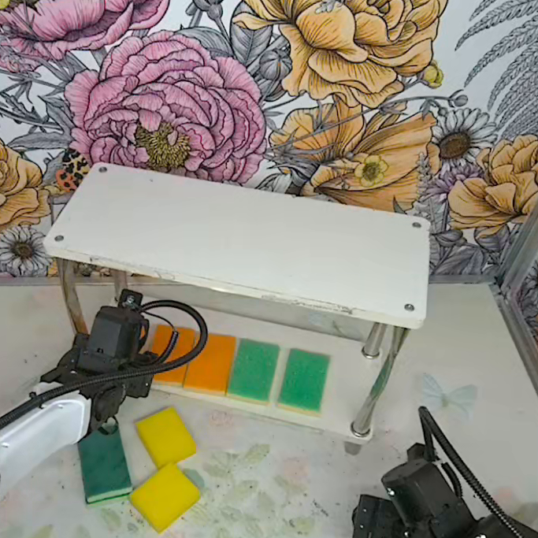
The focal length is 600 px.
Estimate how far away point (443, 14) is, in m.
0.892
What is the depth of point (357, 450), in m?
0.988
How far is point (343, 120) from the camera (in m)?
1.021
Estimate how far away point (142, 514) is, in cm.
91.1
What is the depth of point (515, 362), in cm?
113.3
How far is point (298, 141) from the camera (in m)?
1.046
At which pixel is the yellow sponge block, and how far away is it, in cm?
(168, 439), 99.2 cm
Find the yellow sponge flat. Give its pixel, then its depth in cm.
(168, 493), 93.4 cm
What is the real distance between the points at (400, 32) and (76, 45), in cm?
49.7
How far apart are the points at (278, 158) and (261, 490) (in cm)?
58.0
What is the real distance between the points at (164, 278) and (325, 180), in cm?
48.5
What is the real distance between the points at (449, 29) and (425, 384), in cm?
58.2
